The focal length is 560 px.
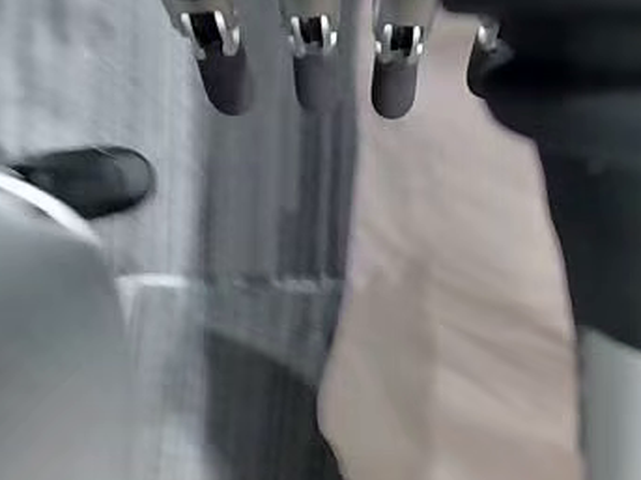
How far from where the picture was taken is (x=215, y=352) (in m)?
0.65

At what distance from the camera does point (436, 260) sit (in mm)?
377

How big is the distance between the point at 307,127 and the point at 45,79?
0.27 meters

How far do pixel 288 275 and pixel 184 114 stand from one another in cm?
21.7

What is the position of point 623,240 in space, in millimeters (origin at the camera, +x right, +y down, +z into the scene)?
(33, 0, 62)

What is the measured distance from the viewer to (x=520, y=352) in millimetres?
335

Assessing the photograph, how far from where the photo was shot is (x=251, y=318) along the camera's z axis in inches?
25.90

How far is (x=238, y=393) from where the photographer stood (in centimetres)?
66.7

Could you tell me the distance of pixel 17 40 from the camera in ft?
1.76

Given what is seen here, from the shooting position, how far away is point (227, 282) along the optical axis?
0.64 meters

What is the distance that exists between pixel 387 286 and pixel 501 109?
1.152ft

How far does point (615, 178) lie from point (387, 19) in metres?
0.10

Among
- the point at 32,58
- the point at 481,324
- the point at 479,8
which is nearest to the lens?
the point at 479,8

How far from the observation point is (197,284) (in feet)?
2.06

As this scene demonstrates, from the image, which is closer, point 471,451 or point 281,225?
point 471,451

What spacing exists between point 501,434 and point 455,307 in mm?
78

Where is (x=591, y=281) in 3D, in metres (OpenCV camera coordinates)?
(0.033, 0.005, 0.068)

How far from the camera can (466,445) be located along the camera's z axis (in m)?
0.36

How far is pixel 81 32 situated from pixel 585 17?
0.59 meters

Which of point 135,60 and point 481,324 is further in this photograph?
point 135,60

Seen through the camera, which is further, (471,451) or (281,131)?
(281,131)

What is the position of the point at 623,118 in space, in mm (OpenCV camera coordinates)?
(30, -12, 54)

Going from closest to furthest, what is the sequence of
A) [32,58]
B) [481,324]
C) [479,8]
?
[479,8], [481,324], [32,58]
